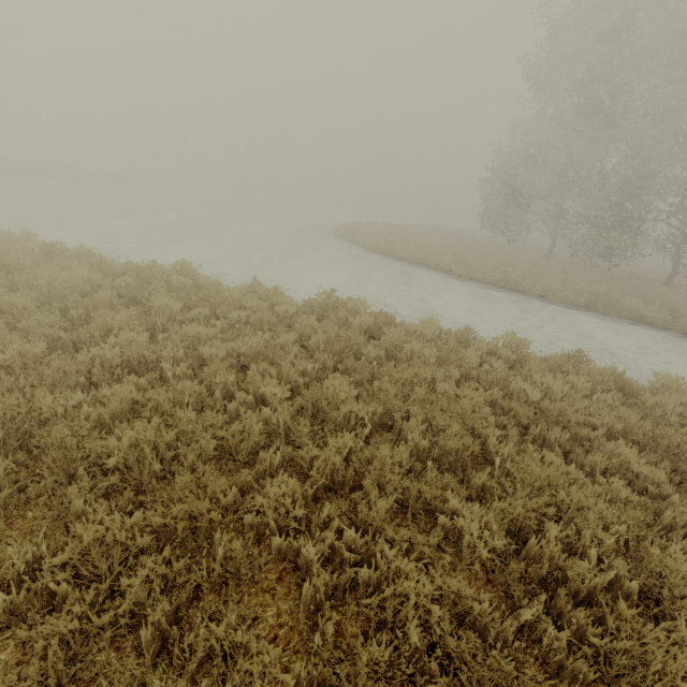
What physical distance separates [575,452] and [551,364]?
8.62 ft

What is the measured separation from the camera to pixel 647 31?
60.0ft

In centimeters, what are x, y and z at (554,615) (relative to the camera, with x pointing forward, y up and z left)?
(293, -232, -180)

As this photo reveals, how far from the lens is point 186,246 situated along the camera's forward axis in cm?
1537

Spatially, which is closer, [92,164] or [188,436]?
[188,436]

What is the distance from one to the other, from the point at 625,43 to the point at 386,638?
25.1 m

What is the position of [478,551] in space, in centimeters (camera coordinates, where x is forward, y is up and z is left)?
(305, -185, -120)

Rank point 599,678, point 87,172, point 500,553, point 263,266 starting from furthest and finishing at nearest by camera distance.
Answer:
point 87,172
point 263,266
point 500,553
point 599,678

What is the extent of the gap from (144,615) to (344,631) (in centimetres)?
150

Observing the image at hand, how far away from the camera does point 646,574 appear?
10.2ft

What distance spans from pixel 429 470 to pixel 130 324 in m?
5.19

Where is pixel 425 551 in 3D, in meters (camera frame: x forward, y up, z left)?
(2.92, -1.76, -0.70)

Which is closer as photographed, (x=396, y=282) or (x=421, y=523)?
(x=421, y=523)

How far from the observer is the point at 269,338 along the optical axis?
6055mm

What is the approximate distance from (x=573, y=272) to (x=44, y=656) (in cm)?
2481

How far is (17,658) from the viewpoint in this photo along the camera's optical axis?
228cm

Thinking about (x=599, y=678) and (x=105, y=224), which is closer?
(x=599, y=678)

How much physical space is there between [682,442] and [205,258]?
47.6 ft

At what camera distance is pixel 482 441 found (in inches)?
193

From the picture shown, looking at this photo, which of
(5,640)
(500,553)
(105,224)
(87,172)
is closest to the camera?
(5,640)

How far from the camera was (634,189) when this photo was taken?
17.8m

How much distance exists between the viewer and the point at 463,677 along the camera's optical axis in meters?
2.27
